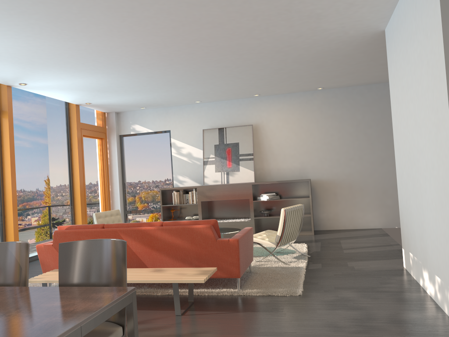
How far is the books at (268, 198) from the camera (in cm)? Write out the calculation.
Edges: (257, 199), (280, 197)
Physical span ≈ 49.9 cm
Span in the image = √((280 - 257)² + (199 - 197)²) = 23 px
Focal length ≈ 390 px
Depth = focal length × physical span / span in the image = 390 × 49.9 / 23 = 846.1 cm
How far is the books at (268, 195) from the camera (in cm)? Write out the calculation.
Edges: (260, 195), (276, 195)
Physical span ≈ 35.5 cm
Span in the image = 276 - 260 = 16 px
Depth = focal length × physical span / span in the image = 390 × 35.5 / 16 = 865.3 cm
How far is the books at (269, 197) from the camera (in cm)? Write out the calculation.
Edges: (257, 198), (279, 196)
Physical span ≈ 49.6 cm
Span in the image = √((279 - 257)² + (198 - 196)²) = 22 px
Depth = focal length × physical span / span in the image = 390 × 49.6 / 22 = 879.3 cm
